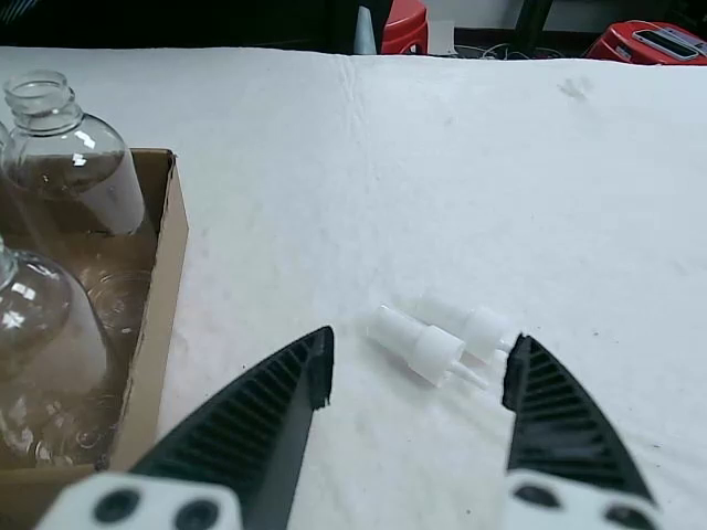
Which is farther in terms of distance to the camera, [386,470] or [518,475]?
[386,470]

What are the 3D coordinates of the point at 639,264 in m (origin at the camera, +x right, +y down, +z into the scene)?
(0.162, 0.003, 0.280)

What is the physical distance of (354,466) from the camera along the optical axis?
0.645 ft

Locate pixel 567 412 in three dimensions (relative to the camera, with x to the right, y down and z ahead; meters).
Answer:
(0.045, 0.031, 0.102)

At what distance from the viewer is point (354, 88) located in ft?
1.244

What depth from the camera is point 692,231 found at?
301 millimetres

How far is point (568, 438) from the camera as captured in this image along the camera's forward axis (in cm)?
9.4

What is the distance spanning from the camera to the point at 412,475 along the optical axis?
0.644 feet

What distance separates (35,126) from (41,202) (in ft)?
0.099

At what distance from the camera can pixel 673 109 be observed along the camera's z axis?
39.2 centimetres

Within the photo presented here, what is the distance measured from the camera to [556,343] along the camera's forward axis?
0.241 meters

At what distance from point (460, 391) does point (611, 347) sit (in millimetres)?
82

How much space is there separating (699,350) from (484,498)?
13.8 cm

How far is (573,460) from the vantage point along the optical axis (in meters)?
0.088

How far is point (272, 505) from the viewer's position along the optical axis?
85 mm

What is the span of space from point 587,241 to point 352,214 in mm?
135

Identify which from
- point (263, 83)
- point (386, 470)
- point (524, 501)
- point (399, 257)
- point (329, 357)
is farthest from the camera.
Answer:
point (263, 83)

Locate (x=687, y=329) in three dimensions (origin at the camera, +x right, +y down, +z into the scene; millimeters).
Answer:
(171, 35, 252)

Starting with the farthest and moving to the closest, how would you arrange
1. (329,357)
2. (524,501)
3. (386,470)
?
(386,470) → (329,357) → (524,501)

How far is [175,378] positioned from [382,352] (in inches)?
3.61

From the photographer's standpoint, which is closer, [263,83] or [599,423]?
[599,423]

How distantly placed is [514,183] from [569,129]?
0.084 m
